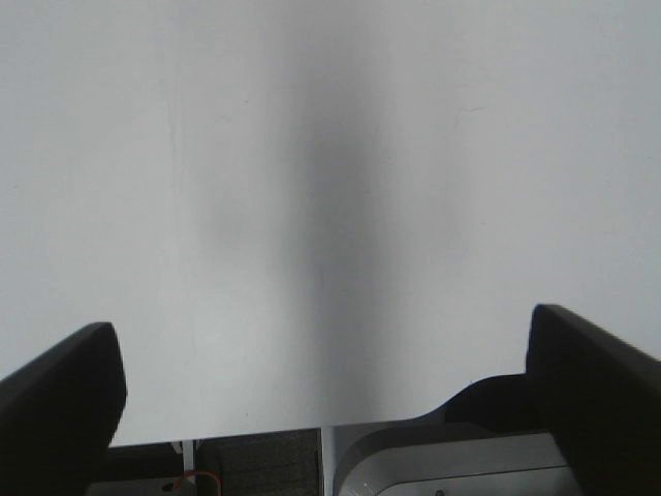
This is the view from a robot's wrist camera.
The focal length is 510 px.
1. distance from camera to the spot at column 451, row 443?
Along the camera's viewing axis, the spot at column 451, row 443 is 12.5 inches out.
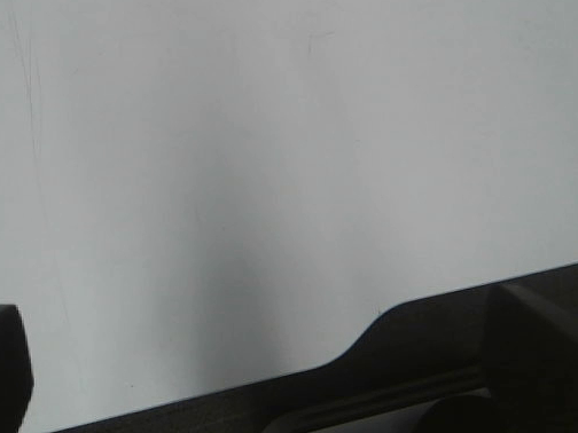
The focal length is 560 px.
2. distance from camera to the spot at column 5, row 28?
Along the camera's viewing axis, the spot at column 5, row 28 is 13.3 inches out.
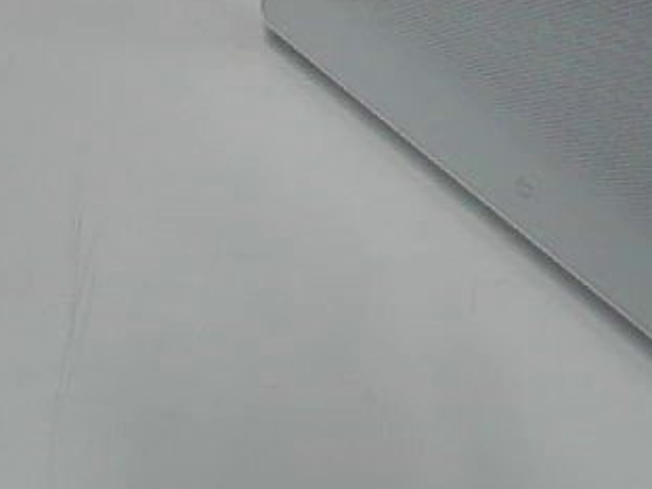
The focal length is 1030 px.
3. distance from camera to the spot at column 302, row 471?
Along the camera's viewing axis, the spot at column 302, row 471 is 15.8 inches out.
